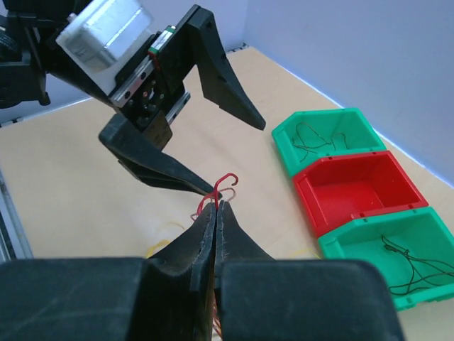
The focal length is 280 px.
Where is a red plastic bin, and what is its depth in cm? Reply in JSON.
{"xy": [342, 188], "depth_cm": 53.6}
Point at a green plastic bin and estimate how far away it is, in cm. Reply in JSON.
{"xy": [341, 131], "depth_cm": 59.9}
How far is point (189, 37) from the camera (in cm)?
23.3
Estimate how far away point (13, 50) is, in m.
0.221
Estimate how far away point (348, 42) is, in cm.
62.4
